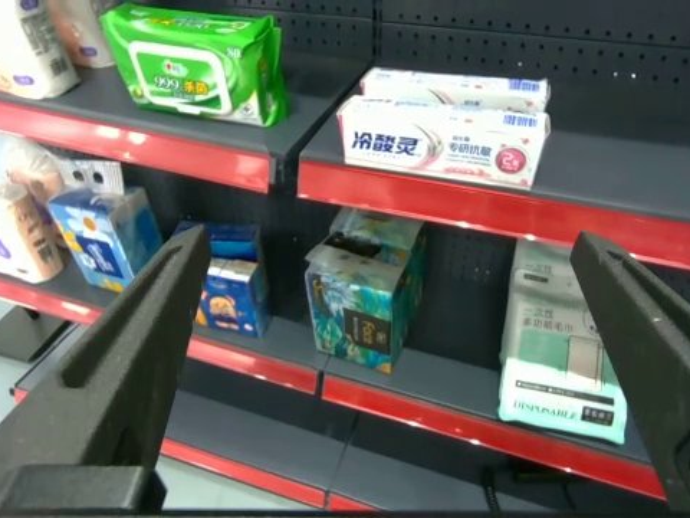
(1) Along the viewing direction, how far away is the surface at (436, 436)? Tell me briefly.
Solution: 38 inches or so.
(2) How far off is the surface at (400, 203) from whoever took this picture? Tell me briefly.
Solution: Depth: 18 inches.
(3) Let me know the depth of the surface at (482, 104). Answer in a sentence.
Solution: The camera is 18 inches from the surface at (482, 104).
